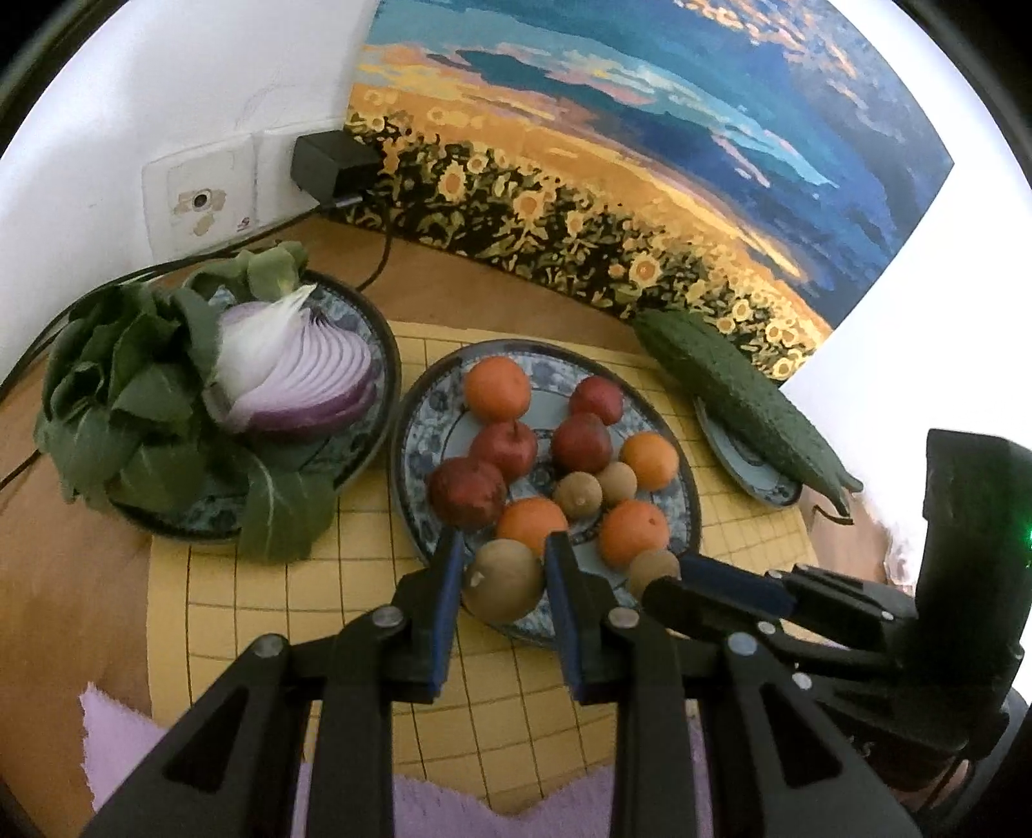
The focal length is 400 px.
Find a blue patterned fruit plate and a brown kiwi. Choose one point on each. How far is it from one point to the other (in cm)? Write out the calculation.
Blue patterned fruit plate: pixel (435, 428), depth: about 19.4 cm
Brown kiwi: pixel (578, 493), depth: about 18.1 cm
Gap across the image: about 7.5 cm
Depth gap = 19.4 - 18.1 = 1.3 cm
Distance = sqrt(gap across the image^2 + depth gap^2) = sqrt(7.5^2 + 1.3^2) = 7.6 cm
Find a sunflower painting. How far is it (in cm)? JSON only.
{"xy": [733, 161], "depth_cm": 20.2}
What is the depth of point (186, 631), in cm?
11.0
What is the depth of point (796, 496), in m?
0.266
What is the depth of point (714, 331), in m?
0.282
